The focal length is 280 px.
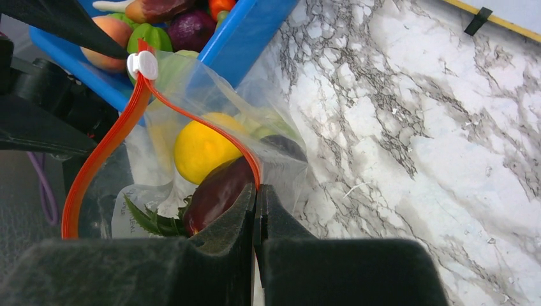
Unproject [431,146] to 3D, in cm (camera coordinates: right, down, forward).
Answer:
(19.9, -1.0, 34.3)

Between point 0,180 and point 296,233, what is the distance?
0.67m

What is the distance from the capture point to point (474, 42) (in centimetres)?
36.0

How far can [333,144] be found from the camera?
37.5 centimetres

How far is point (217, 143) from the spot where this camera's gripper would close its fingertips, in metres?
0.12

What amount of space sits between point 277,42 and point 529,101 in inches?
13.29

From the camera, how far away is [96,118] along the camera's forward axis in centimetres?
46.7

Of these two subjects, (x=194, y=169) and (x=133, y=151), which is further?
(x=133, y=151)

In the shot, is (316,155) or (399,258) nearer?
(399,258)

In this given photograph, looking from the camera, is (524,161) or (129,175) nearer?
(524,161)

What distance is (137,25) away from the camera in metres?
0.41

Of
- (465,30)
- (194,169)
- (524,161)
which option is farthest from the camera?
(465,30)

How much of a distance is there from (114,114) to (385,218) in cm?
46.5

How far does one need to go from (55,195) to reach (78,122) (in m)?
0.14

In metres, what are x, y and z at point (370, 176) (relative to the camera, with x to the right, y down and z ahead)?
(0.125, 0.028, 0.353)

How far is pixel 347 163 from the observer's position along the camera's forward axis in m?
0.36

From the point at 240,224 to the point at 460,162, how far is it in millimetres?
339

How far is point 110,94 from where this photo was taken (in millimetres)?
328

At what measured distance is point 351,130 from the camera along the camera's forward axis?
1.225 ft

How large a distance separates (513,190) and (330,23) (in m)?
0.32

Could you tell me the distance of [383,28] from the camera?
0.40 m

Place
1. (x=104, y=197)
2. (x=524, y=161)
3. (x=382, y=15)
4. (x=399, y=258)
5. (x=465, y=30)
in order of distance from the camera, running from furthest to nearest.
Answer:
(x=104, y=197), (x=382, y=15), (x=465, y=30), (x=524, y=161), (x=399, y=258)

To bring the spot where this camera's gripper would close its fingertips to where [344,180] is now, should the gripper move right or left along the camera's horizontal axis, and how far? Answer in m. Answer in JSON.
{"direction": "right", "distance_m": 0.101}

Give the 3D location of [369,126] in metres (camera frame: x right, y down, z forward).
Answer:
(0.129, -0.038, 0.368)

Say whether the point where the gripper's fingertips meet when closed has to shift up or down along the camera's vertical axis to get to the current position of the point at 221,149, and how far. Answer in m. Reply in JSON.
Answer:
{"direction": "up", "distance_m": 0.023}

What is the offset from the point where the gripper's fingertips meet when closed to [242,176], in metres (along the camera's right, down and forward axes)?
(-0.015, -0.003, 0.048)

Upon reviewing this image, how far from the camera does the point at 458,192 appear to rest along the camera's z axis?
0.32m
